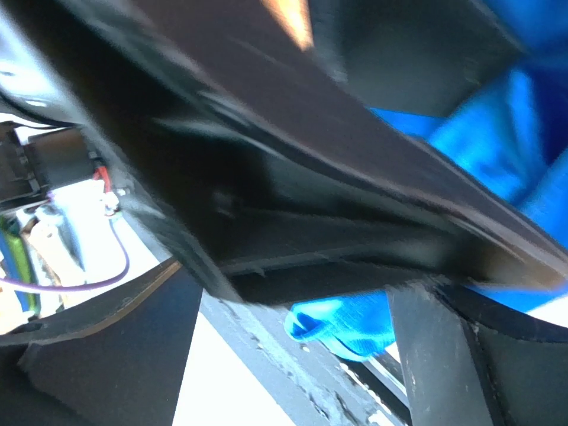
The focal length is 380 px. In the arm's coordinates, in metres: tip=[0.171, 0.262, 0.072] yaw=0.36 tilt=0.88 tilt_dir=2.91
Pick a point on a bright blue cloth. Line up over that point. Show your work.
Bright blue cloth: pixel (562, 134)
Spot straight below the gripper: (374, 212)
Error right in the picture ≈ 0.066 m
Error up in the picture ≈ 0.049 m
Picture right, in the arm's axes = (cos(yaw), sin(yaw)) = (cos(0.36), sin(0.36)) = (0.936, 0.352)
Picture up, in the arm's axes = (-sin(yaw), cos(yaw)) = (-0.352, 0.936)
Move = error right × picture right + error up × picture up = 0.066 × (0.936, 0.352) + 0.049 × (-0.352, 0.936) = (0.045, 0.069) m
Goal = tip + move = (0.171, 0.262) + (0.045, 0.069) = (0.216, 0.331) m
Length of the move = √(0.045² + 0.069²) = 0.082 m
Lined up already (within 0.02 m)? 0.082 ≥ 0.02, so no
